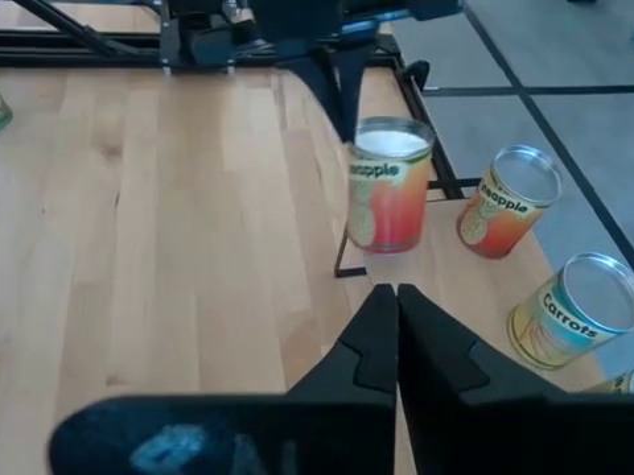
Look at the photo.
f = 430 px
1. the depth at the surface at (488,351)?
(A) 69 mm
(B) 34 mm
A
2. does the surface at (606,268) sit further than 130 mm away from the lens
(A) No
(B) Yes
B
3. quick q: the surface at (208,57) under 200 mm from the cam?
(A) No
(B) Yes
A
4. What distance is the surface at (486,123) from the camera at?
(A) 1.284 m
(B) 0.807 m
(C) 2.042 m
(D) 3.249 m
C
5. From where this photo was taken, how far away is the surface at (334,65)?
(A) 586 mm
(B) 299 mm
B
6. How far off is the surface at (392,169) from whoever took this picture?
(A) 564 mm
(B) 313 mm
B
